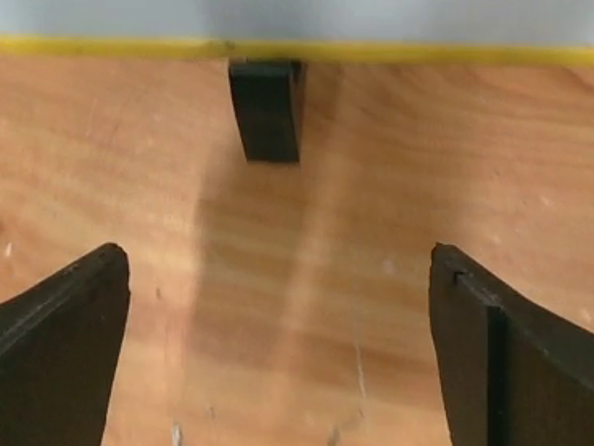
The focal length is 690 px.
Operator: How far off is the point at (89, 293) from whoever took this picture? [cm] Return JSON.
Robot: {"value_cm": 12.2}
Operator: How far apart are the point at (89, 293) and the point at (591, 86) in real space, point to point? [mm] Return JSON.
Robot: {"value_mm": 131}
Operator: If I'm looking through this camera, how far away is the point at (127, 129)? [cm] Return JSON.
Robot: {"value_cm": 18.5}
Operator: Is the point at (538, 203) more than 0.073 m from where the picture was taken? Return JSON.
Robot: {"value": true}
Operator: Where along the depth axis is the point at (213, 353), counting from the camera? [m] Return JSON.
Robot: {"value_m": 0.194}
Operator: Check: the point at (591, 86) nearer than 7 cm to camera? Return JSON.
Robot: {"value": false}
